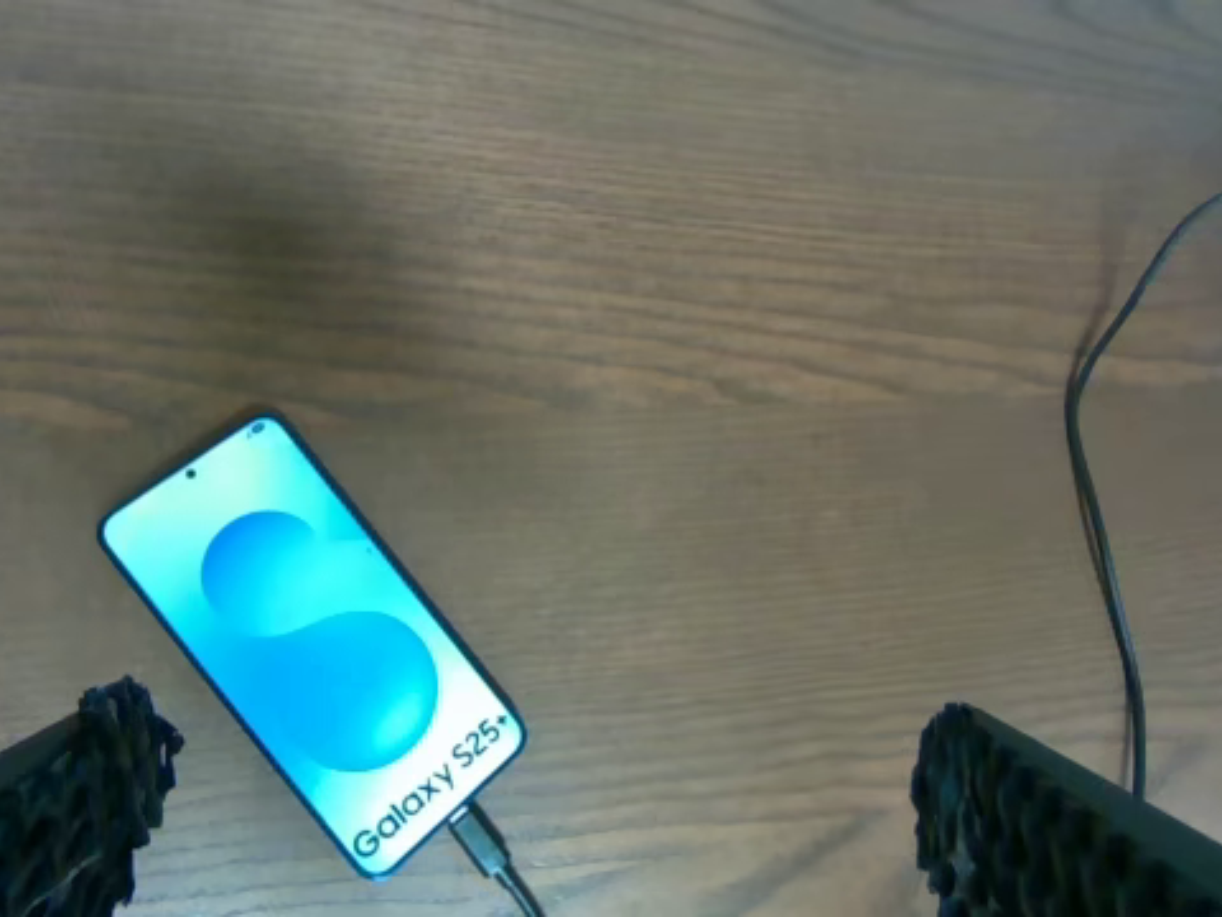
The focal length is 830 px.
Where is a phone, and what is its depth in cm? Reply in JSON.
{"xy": [316, 638], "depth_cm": 29.0}
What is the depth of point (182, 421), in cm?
30.5
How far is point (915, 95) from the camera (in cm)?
46.1
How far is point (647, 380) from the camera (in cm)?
36.5
